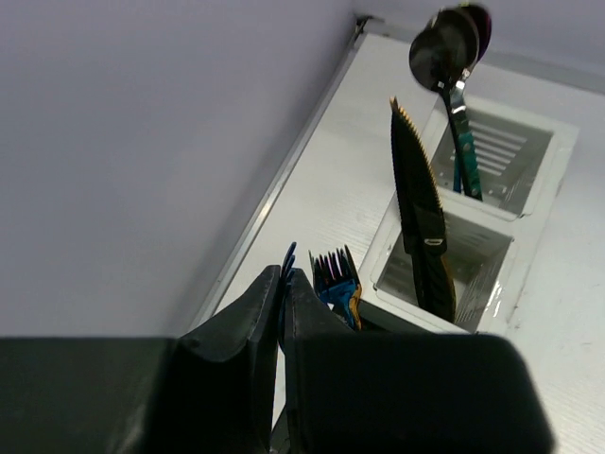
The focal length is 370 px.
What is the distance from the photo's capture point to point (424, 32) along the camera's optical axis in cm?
24.3

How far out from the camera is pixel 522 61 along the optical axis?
447 millimetres

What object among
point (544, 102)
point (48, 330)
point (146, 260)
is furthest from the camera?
point (544, 102)

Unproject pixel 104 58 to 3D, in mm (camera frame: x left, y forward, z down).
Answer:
(120, 225, -108)

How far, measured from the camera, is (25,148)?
20.6 centimetres

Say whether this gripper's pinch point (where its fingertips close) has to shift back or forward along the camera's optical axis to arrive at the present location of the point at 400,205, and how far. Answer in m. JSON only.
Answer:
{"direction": "forward", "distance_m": 0.113}

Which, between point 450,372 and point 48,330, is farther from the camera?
point 48,330

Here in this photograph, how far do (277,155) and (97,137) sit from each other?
0.255 m

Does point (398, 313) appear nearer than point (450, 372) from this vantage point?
No

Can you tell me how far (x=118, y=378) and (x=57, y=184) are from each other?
0.797 feet

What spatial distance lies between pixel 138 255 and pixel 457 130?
11.36 inches

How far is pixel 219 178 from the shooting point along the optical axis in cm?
38.6

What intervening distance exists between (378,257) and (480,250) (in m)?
0.097

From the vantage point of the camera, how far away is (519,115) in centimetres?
28.6

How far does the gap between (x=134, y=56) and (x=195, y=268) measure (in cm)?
23.4

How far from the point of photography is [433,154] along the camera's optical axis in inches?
11.16

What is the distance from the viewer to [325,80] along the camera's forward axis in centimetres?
50.1

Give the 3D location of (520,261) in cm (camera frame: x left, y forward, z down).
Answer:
(-15.2, 25.1, 2.0)

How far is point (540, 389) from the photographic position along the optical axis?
0.101 feet

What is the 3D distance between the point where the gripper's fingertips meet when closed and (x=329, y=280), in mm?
74

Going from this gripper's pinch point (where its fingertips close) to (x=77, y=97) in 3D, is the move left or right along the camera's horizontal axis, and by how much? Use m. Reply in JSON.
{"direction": "left", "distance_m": 0.128}

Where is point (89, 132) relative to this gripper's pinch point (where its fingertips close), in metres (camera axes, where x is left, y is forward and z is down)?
(0.130, 0.087, -0.081)

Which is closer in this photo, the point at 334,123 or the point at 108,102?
the point at 108,102

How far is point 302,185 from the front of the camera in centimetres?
44.6

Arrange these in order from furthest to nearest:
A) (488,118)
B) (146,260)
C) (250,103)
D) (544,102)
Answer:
(544,102) > (250,103) > (146,260) > (488,118)

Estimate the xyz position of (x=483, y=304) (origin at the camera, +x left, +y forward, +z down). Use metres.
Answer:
(-0.130, 0.258, 0.050)

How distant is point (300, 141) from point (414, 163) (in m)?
0.249
